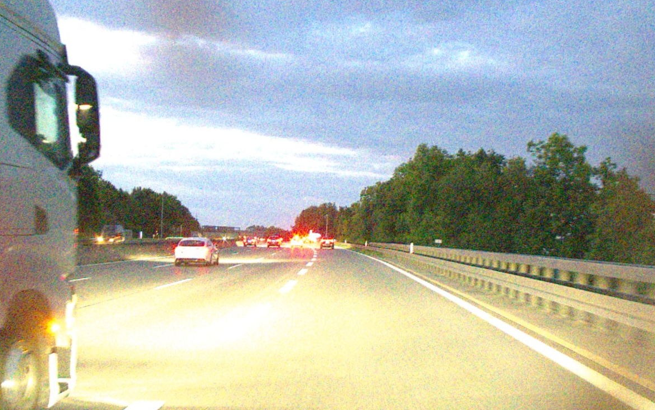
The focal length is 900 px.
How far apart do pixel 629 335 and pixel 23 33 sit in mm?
9934

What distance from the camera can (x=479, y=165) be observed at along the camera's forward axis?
77.2 meters

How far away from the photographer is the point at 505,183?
249 feet

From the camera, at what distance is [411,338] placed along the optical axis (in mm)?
13923

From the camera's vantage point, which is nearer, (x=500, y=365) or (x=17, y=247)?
(x=17, y=247)

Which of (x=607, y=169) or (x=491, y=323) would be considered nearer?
(x=491, y=323)

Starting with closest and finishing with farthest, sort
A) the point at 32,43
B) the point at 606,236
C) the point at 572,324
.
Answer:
1. the point at 32,43
2. the point at 572,324
3. the point at 606,236

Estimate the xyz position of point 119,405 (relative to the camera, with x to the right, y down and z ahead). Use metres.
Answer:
(-1.87, 1.73, 8.17)

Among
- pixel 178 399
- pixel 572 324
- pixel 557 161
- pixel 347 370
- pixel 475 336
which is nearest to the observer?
pixel 178 399

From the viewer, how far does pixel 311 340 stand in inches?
536

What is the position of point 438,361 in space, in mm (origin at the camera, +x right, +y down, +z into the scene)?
(1419, 1899, 11338)

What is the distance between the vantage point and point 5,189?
20.3 ft

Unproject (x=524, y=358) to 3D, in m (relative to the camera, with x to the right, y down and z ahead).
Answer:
(2.59, 1.92, 11.66)

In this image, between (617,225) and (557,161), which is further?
(557,161)

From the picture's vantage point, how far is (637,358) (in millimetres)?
10975

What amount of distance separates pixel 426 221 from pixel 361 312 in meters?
60.2

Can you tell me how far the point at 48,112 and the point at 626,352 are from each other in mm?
8185

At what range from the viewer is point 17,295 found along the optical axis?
6.54 meters

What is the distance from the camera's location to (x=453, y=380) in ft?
32.3

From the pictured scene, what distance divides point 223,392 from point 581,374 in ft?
13.7

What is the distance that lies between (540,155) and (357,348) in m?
63.3

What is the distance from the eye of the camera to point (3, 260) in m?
6.21

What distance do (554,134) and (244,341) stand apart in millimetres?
62943
